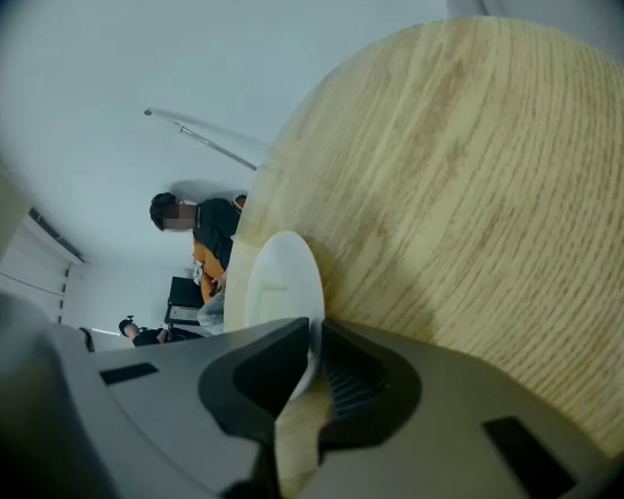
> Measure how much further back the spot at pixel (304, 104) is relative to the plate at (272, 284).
Approximately 6.1 cm
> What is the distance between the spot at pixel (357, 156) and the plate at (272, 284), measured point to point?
Approximately 13.7 cm
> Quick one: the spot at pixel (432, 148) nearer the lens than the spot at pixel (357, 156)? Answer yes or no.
Yes
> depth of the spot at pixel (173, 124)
Approximately 46.3 cm
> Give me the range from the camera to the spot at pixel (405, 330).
Approximately 6.9 cm
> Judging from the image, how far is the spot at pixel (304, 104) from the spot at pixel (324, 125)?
Approximately 12.8 cm
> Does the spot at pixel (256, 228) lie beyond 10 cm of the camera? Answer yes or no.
Yes
